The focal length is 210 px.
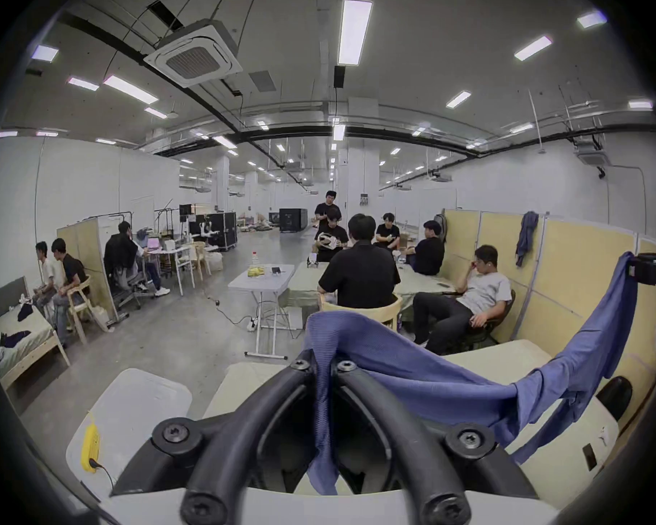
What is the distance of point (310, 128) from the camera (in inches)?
200.48

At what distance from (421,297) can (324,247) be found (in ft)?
5.352

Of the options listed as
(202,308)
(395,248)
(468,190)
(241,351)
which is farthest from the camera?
(468,190)

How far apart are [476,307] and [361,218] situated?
1160 mm

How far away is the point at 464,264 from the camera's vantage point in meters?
2.340

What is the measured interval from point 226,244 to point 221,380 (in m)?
5.360

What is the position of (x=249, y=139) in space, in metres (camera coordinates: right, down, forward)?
(-2.352, -3.688, 5.168)

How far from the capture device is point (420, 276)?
246.7cm

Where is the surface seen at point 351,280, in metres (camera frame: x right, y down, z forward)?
(0.147, 0.113, 1.265)

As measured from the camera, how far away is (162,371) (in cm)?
125.3

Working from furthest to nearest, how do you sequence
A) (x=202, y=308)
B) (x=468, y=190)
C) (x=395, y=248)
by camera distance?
(x=468, y=190) > (x=395, y=248) > (x=202, y=308)

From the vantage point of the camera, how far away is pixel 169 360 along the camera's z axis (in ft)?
4.605

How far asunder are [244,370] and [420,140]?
683.2cm

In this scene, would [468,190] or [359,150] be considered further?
[468,190]

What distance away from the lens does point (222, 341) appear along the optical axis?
1.821 m

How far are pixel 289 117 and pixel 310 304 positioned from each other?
5.871 meters

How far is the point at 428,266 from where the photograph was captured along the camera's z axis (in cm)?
254.0

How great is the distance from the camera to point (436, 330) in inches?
49.25

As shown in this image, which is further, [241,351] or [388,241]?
[388,241]

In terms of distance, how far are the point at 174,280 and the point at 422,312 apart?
4240 millimetres

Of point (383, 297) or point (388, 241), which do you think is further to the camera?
point (388, 241)

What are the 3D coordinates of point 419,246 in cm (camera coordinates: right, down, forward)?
(123.0, -21.1, 259.7)

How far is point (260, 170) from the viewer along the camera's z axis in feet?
23.026
